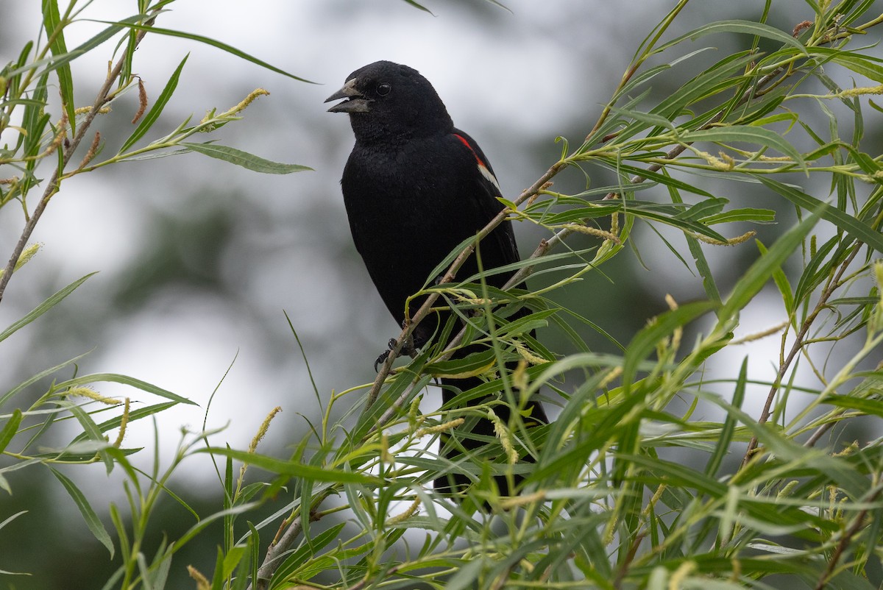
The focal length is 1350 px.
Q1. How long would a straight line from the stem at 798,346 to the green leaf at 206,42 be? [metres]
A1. 0.299 metres

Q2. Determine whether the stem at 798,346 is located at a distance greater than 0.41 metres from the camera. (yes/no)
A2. Yes

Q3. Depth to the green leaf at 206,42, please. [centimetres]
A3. 54.3 centimetres

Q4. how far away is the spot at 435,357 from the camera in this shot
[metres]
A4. 0.662 metres

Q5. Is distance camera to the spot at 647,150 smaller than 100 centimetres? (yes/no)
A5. Yes

